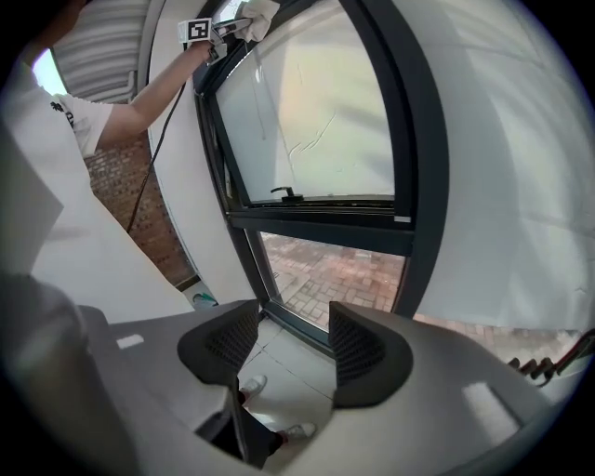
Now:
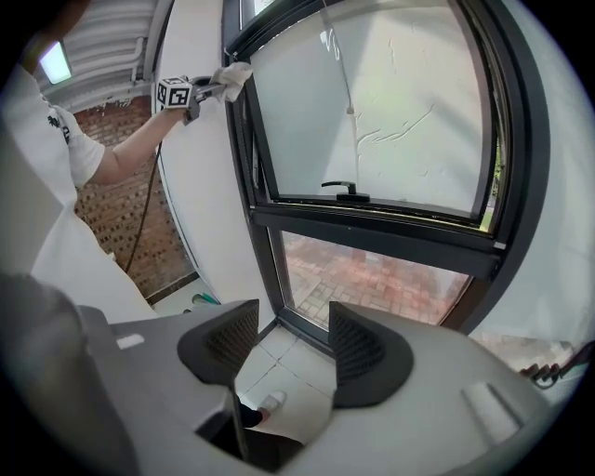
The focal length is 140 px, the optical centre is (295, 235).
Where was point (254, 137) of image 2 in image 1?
[224, 158]
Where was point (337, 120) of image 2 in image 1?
[274, 140]
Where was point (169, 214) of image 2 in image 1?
[171, 224]
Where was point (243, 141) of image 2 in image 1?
[215, 164]
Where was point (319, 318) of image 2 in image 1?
[304, 312]
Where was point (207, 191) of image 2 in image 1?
[193, 204]
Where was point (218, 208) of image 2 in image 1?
[202, 216]
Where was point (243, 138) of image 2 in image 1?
[215, 162]
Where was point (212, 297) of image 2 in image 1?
[210, 296]
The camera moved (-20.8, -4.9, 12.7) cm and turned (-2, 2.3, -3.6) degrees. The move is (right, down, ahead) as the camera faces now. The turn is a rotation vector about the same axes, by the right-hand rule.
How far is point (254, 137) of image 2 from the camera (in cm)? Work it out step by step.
Same point in image 1: (224, 158)
Lens distortion: too large to triangulate
Depth ~ 50.8 cm
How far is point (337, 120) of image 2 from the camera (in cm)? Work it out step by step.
Same point in image 1: (274, 140)
Lens distortion: too large to triangulate
Depth ~ 35.5 cm
